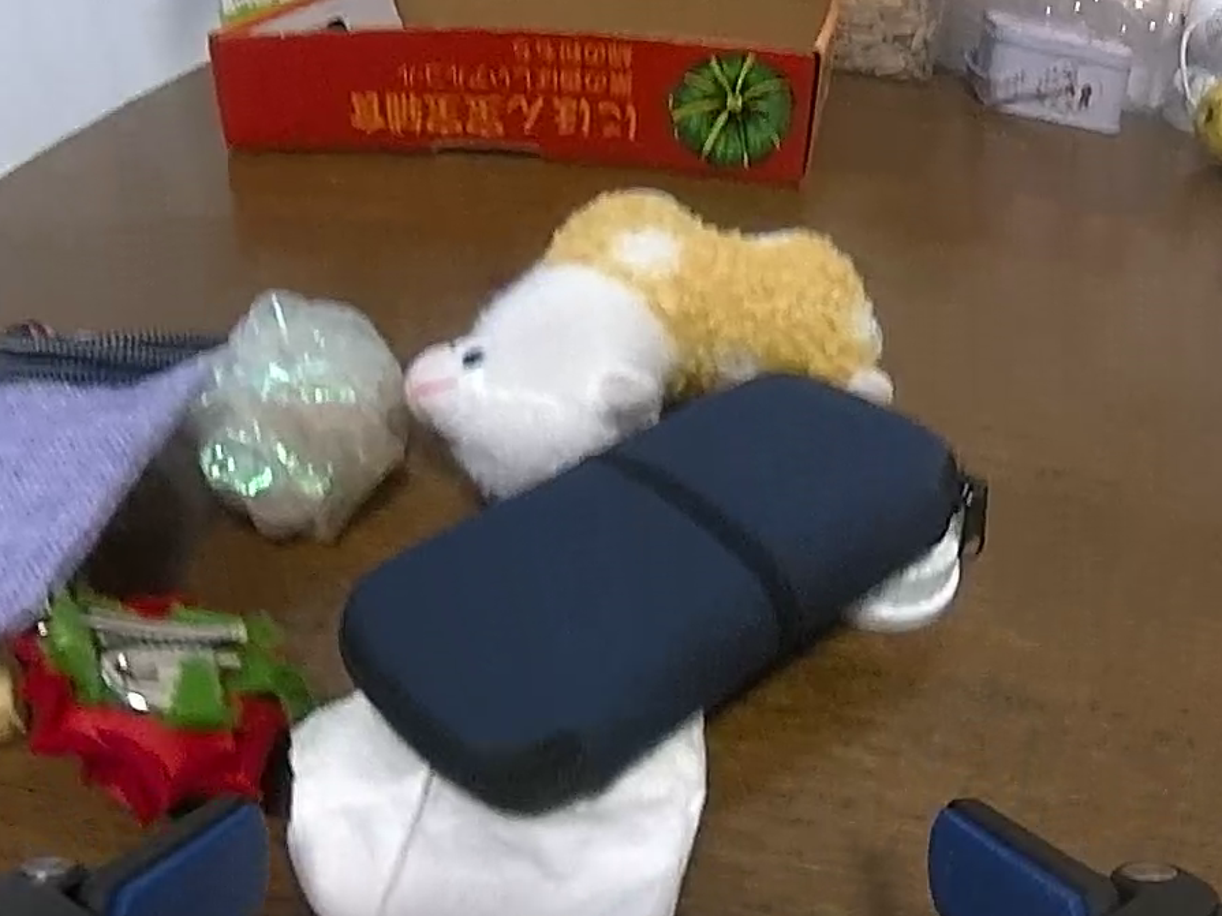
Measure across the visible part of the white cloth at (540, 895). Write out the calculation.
Real size ≈ 6.9 cm
Opposite edges: (299, 880), (674, 904)
Size in the image = √((674 − 299)² + (904 − 880)²) = 376 px
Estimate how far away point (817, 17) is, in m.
0.593
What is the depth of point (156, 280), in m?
0.396
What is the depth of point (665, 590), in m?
0.196
